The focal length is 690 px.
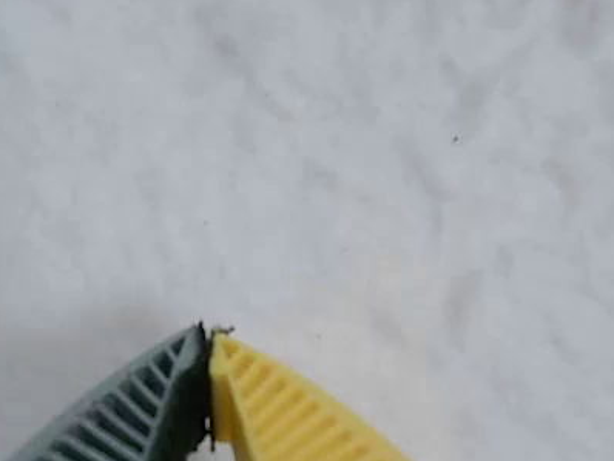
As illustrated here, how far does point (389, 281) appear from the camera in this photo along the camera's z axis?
0.468 ft

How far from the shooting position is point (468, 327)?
0.140 metres

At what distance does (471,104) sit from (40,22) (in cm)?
9.8

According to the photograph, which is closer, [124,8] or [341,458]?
[341,458]

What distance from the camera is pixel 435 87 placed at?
0.488 ft

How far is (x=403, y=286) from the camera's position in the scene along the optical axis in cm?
14.2

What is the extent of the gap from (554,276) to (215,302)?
68 mm

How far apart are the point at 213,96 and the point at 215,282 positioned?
0.134 ft

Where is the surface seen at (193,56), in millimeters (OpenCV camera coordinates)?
(-25, -39, 153)

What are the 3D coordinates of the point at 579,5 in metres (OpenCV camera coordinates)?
(0.056, -0.047, 0.150)

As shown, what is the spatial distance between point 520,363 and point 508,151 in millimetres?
42

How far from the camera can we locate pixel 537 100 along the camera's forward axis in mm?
147

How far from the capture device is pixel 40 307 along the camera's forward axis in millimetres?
146

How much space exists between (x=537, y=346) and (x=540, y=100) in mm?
50

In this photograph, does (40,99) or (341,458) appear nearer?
(341,458)

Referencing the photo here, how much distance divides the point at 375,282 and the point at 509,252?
0.027 m

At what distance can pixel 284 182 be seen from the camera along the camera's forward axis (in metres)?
0.147

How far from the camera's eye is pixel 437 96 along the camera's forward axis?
148 mm

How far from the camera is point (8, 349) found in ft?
0.475

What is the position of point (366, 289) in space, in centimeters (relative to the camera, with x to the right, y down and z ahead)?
(1.2, 1.2, 14.3)
